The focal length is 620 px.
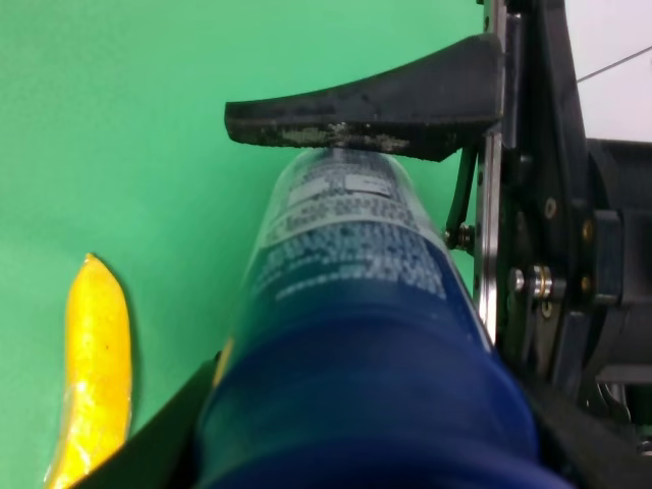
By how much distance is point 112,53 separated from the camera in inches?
15.08

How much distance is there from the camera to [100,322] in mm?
338

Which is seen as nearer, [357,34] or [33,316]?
[33,316]

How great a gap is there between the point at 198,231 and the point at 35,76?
12.7 cm

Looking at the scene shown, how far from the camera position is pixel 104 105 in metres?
0.376

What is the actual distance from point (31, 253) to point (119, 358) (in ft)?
0.250

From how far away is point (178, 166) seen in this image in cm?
39.3

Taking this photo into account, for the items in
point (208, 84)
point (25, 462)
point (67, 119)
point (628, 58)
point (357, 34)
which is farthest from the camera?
point (628, 58)

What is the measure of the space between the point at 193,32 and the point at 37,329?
0.213 meters

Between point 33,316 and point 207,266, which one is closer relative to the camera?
point 33,316

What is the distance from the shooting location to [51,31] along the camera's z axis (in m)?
0.367

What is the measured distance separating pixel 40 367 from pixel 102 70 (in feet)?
0.581

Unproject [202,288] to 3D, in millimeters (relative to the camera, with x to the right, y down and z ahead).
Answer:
(-77, 30, 388)

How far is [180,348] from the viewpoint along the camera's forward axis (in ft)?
1.227

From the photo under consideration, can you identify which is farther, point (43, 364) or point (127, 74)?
point (127, 74)

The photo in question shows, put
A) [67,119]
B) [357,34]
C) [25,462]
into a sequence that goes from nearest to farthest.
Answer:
[25,462] → [67,119] → [357,34]

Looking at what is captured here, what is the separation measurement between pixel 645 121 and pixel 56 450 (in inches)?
24.39

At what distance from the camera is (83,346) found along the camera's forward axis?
0.331 m

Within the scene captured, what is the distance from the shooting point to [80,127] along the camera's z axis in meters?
0.366

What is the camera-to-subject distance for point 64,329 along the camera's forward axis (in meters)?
0.348

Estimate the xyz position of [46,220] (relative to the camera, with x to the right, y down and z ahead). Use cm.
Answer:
(-15.6, -1.2, 35.0)

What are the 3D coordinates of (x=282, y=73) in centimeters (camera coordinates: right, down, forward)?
(-3.0, -12.1, 44.9)

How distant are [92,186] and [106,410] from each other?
5.03 inches
